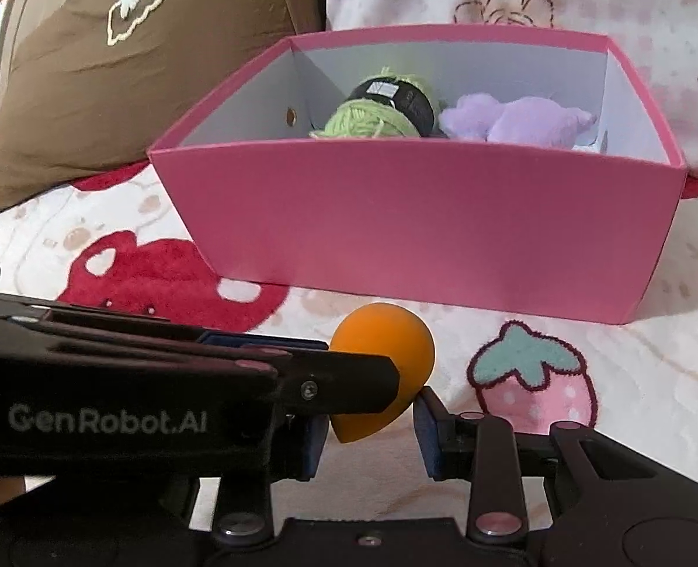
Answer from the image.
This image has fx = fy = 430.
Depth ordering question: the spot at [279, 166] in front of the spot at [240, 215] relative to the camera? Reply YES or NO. YES
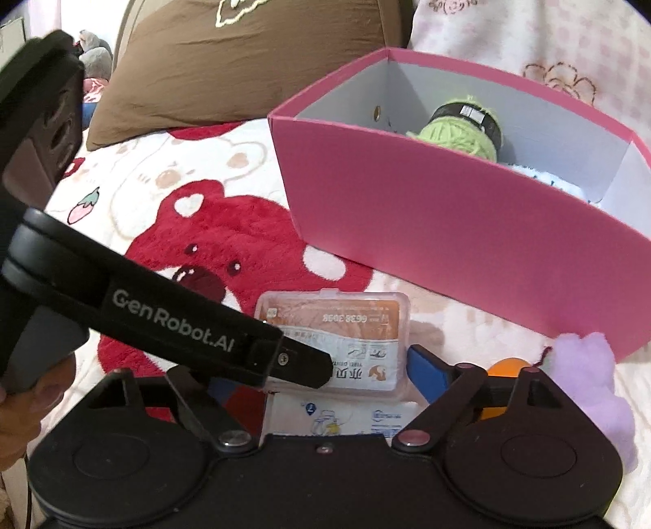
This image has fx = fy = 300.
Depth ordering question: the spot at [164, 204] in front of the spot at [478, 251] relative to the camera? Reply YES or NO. NO
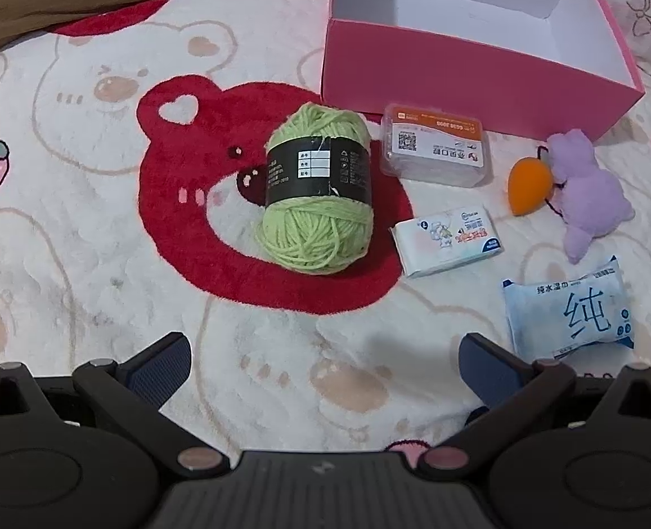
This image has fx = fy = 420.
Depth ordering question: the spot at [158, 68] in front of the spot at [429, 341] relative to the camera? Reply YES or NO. NO
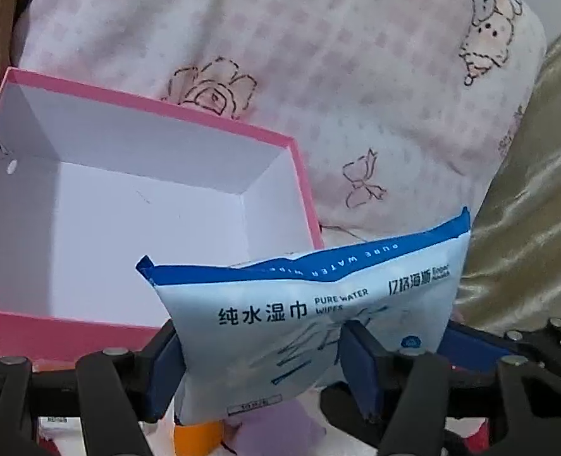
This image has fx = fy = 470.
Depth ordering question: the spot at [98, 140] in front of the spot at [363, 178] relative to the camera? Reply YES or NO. YES
